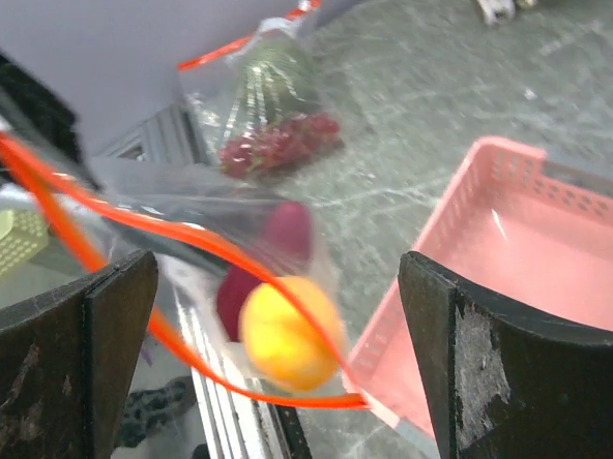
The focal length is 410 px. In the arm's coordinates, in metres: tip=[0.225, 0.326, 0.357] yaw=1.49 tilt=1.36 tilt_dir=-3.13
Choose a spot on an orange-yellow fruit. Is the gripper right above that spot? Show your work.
Orange-yellow fruit: pixel (284, 347)
Where the gripper would land: (418, 354)
Offset right in the image ≈ -0.034 m
Offset up in the image ≈ -0.023 m
Image right, in the arm's axes = (cos(yaw), sin(yaw)) = (cos(1.49), sin(1.49)) = (0.081, 0.997)
Image up, in the arm's axes = (-sin(yaw), cos(yaw)) = (-0.997, 0.081)
Move = offset right × image right + offset up × image up = -0.034 × (0.081, 0.997) + (-0.023) × (-0.997, 0.081) = (0.020, -0.036) m
Target = tip + move = (0.225, 0.326) + (0.020, -0.036) = (0.245, 0.290) m
Length of the move = √(0.020² + (-0.036)²) = 0.041 m
Lined up (within 0.02 m)? 0.041 ≥ 0.02, so no
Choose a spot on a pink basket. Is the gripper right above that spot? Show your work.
Pink basket: pixel (517, 211)
Where the gripper would land: (418, 354)
Offset right in the image ≈ 0.130 m
Offset up in the image ≈ 0.147 m
Image right, in the arm's axes = (cos(yaw), sin(yaw)) = (cos(1.49), sin(1.49)) = (0.081, 0.997)
Image up, in the arm's axes = (-sin(yaw), cos(yaw)) = (-0.997, 0.081)
Move = offset right × image right + offset up × image up = 0.130 × (0.081, 0.997) + 0.147 × (-0.997, 0.081) = (-0.136, 0.142) m
Target = tip + move = (0.225, 0.326) + (-0.136, 0.142) = (0.089, 0.468) m
Length of the move = √((-0.136)² + 0.142²) = 0.197 m
Lined up (within 0.02 m)? 0.197 ≥ 0.02, so no
